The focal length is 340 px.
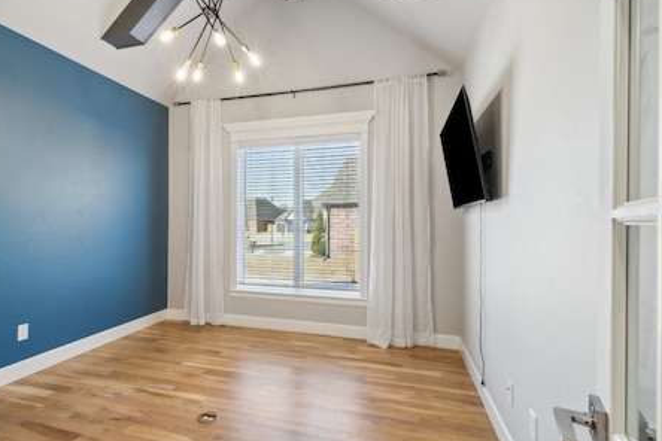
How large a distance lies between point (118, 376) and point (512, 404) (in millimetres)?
2735

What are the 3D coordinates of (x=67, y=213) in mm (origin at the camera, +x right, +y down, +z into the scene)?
(-2422, -61, 2875)

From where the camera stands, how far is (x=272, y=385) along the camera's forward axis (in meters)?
2.53

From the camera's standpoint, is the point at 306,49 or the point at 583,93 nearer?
the point at 583,93

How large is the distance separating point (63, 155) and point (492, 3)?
3.53 m

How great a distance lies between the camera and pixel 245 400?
7.55 ft

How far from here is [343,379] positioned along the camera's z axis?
2700 mm

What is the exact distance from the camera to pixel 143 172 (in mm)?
3780

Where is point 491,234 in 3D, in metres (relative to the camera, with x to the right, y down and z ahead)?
(1.01, 0.09, 2.33)

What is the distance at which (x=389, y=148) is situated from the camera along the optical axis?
3.51m

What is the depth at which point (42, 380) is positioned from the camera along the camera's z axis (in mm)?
2407

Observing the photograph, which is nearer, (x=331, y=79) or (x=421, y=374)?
(x=421, y=374)

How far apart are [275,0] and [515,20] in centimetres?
291

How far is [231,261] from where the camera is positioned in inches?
159

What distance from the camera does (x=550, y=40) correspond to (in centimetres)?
144

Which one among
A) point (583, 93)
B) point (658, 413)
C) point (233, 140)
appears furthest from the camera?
point (233, 140)

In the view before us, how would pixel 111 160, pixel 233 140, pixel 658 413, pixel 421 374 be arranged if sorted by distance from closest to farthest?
pixel 658 413, pixel 421 374, pixel 111 160, pixel 233 140

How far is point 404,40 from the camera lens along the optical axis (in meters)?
3.57

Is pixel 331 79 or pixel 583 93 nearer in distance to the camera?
pixel 583 93

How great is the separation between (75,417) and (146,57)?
3.32m

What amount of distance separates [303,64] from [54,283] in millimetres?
3267

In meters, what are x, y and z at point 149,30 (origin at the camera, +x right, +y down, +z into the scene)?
(-1.60, -1.66, 2.85)

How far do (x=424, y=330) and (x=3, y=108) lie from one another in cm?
406
